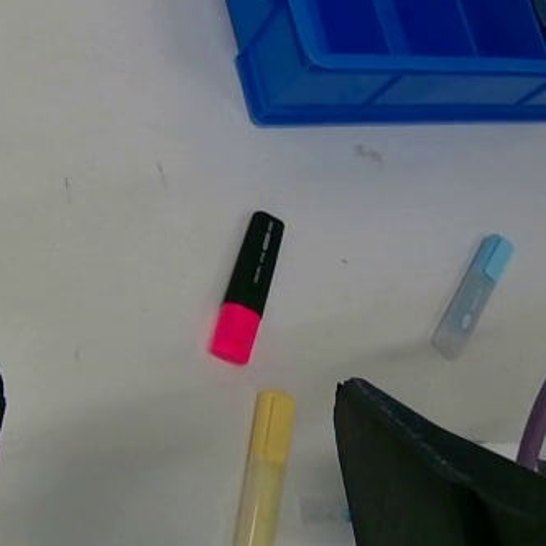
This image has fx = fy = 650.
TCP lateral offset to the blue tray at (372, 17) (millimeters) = right: 132
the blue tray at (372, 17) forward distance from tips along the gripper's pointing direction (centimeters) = 37
